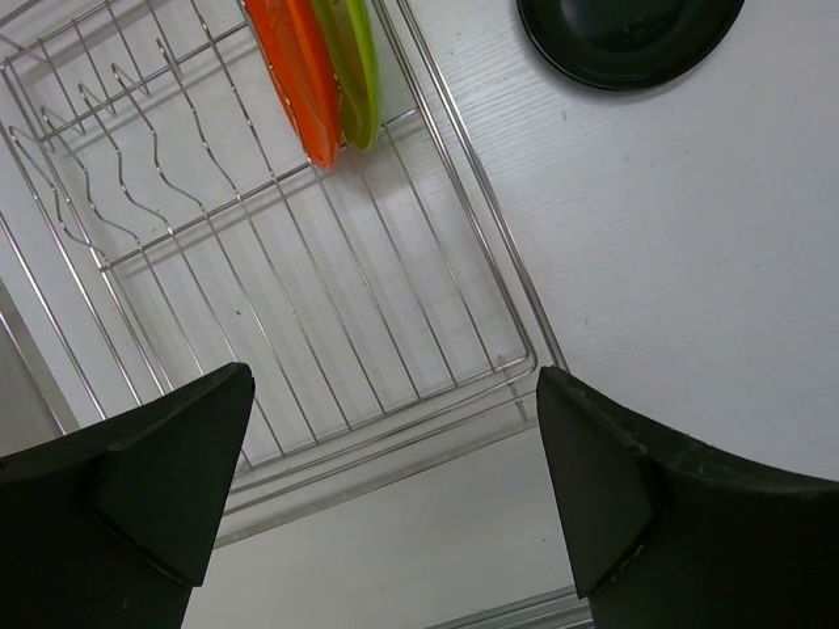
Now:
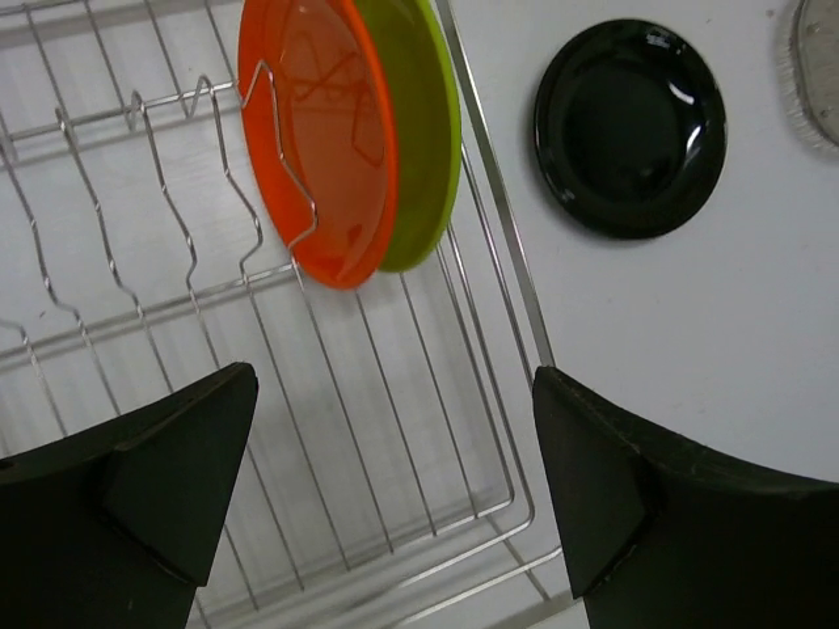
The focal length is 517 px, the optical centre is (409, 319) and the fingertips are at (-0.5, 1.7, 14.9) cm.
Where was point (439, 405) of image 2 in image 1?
[451, 279]
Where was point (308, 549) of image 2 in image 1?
[355, 405]
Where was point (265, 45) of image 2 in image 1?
out of view
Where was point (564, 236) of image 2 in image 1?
[570, 100]
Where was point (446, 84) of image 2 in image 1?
out of view
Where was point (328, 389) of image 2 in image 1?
[355, 271]
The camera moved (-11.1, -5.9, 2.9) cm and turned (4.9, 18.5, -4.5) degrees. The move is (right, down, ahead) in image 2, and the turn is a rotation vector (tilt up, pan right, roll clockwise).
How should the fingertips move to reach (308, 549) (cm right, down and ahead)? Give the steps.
Match in image 1: (355, 405)
Lens distortion: small
With the camera's turn undone = (355, 405) rotated by (-4.9, -18.5, 4.5) degrees = (161, 450)
Parallax in x = 161 - 308 = -147 px
Pixels from centre = 161 - 409 = -248 px
Depth = (focal length * move right - pixels from centre * move ahead) / parallax = (517 * (-11.1) - (-248) * 2.9) / (-147) = (-5738.7 - (-719.2)) / (-147) = -5019.5 / (-147) = 34.1 cm
Right of the camera = (x - centre x) * depth / focal length = (308 - 409) * 34.1 / 517 = -6.7 cm
Down from the camera = (y - centre y) * depth / focal length = (549 - 319) * 34.1 / 517 = 15.2 cm
Offset = (right, down, depth) - fingertips = (-6.7, 15.2, 34.1) - (-0.5, 1.7, 14.9) = (-6.2, 13.5, 19.2) cm
Between the fingers? no
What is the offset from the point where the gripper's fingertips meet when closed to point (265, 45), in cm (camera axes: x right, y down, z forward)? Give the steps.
Match in image 1: out of view, so can't triangulate
Estimated depth ~ 25.2 cm
Right of the camera ~ -7.1 cm
Down from the camera ~ -13.5 cm
Offset = (right, down, depth) - fingertips = (-7.1, -13.5, 25.2) - (-0.5, 1.7, 14.9) = (-6.6, -15.2, 10.3) cm
Between the fingers? no
